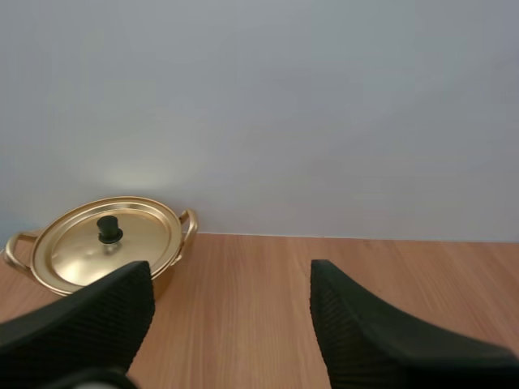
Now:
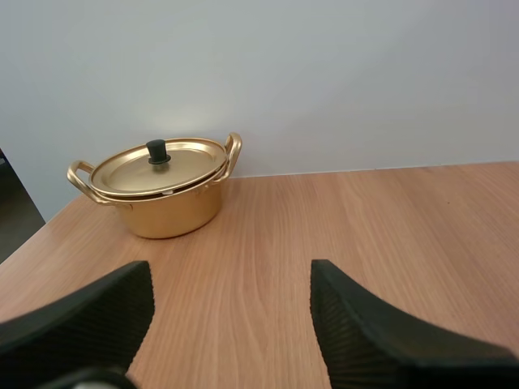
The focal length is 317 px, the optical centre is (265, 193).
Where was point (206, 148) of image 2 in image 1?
[159, 214]
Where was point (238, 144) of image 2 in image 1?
[194, 226]
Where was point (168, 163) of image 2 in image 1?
[119, 241]
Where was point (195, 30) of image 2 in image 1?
[158, 99]
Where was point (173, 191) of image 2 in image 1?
hidden
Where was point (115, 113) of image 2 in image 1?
[60, 163]
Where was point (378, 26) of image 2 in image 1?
[342, 123]
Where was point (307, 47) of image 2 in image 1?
[272, 131]
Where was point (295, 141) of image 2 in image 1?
[251, 207]
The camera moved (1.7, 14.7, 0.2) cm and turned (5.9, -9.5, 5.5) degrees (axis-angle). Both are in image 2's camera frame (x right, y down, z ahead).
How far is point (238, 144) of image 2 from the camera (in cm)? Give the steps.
Same point in image 1: (194, 226)
Lens distortion: small
Without the rotation = (194, 226) rotated by (-5.9, 9.5, -5.5) degrees = (252, 263)
Disparity in y = 263 - 144 = 119 px
Pixels from centre = 263 - 193 = 70 px
Depth = (focal length * move down - pixels from centre * move ahead) / disparity = (317 * 14.7 - 70 * 0.2) / 119 = (4659.9 - 14) / 119 = 4645.9 / 119 = 39.0 cm
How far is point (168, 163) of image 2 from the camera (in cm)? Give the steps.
Same point in image 1: (119, 241)
Lens distortion: small
Without the rotation = (119, 241) rotated by (-5.9, 9.5, -5.5) degrees = (183, 282)
Disparity in y = 282 - 163 = 119 px
Pixels from centre = 282 - 193 = 89 px
Depth = (focal length * move down - pixels from centre * move ahead) / disparity = (317 * 14.7 - 89 * 0.2) / 119 = (4659.9 - 17.8) / 119 = 4642.1 / 119 = 39.0 cm
